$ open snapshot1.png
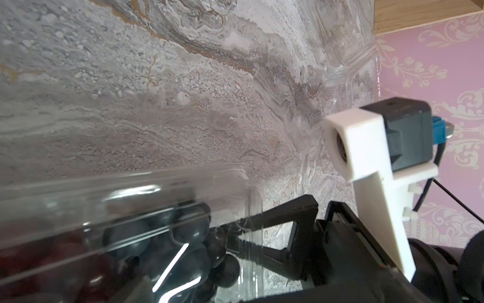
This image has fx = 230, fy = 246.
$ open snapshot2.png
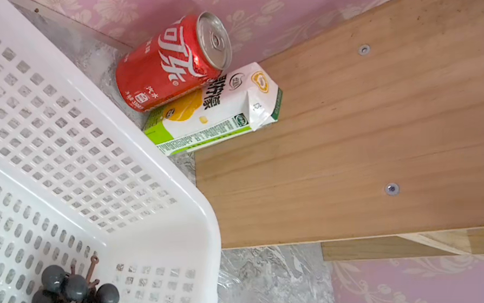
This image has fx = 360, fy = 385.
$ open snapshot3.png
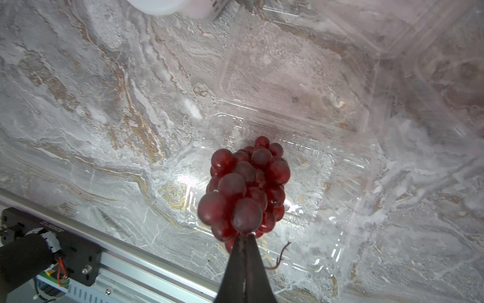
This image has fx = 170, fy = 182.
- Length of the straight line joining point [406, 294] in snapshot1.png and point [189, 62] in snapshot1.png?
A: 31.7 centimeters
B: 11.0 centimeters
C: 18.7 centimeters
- C
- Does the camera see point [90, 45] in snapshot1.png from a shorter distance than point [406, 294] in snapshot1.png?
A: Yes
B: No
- B
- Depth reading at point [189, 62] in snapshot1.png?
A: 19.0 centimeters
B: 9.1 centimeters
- A
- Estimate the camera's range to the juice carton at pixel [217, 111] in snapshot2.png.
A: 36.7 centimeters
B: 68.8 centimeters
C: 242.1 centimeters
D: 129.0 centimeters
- A
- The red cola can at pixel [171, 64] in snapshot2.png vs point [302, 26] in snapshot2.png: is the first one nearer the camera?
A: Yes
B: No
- A
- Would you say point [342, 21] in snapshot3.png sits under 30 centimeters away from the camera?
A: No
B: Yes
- B
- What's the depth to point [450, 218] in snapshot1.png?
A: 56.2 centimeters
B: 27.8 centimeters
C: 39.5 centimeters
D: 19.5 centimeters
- A
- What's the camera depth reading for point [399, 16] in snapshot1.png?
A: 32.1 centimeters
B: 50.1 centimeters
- B
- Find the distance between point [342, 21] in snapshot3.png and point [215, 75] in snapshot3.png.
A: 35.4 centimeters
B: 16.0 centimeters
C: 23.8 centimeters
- B
